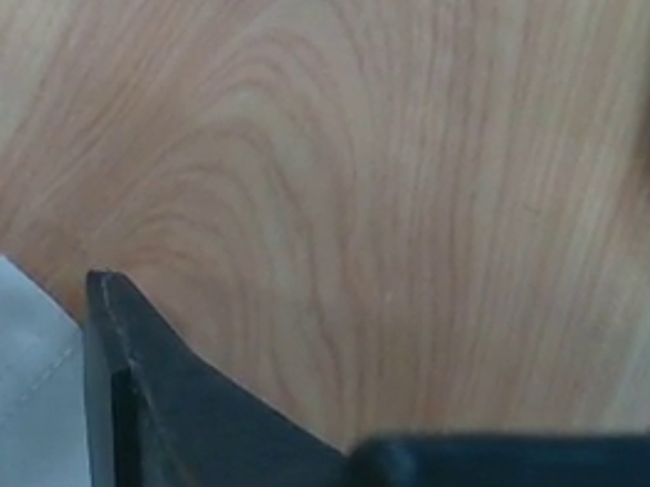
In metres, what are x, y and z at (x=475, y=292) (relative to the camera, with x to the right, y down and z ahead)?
(0.022, 0.007, 0.175)

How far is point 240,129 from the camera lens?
16.0cm

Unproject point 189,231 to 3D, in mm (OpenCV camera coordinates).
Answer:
(-20, -2, 158)

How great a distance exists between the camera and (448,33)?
0.559 feet

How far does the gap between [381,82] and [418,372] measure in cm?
4.4

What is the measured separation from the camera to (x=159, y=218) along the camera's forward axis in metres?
0.156

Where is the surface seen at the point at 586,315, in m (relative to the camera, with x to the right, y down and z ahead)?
(0.039, 0.011, 0.182)

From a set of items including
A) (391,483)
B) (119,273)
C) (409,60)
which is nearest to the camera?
(391,483)

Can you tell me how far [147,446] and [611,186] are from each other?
0.113m

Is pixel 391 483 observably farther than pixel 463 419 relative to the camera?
No

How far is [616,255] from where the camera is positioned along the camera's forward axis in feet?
0.599

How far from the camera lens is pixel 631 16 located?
18.1cm

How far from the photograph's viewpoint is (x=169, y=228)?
15.7cm

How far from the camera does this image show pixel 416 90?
0.169 metres

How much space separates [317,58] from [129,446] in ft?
0.298

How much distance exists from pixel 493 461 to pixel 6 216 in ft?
0.401

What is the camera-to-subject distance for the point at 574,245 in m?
0.180

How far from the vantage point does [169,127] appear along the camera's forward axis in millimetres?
156

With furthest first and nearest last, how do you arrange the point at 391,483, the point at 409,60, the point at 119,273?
the point at 409,60
the point at 119,273
the point at 391,483

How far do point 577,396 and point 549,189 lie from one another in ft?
0.107

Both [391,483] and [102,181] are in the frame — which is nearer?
[391,483]

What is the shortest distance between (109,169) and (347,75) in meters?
0.039
